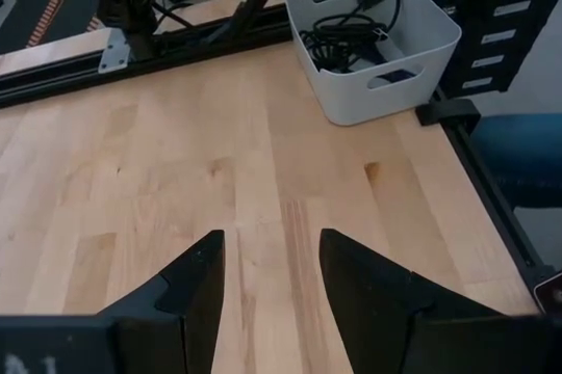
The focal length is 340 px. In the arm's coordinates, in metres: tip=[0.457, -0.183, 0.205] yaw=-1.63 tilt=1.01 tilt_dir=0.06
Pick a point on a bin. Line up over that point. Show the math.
Bin: pixel (405, 42)
Going straight down, the gripper lands at: (302, 365)
Gap right in the image ≈ 0.166 m
Gap up in the image ≈ 0.345 m
Image right, in the arm's axes = (cos(yaw), sin(yaw)) = (cos(-1.63), sin(-1.63)) = (-0.059, -0.998)
Image up, in the arm's axes = (-sin(yaw), cos(yaw)) = (0.998, -0.059)
Move = gap right × image right + gap up × image up = 0.166 × (-0.059, -0.998) + 0.345 × (0.998, -0.059) = (0.335, -0.186) m
New position = tip + move = (0.457, -0.183) + (0.335, -0.186) = (0.792, -0.369) m
Length of the move = √(0.335² + (-0.186)²) = 0.383 m
Lined up to begin with (within 0.02 m)? 0.383 ≥ 0.02, so no
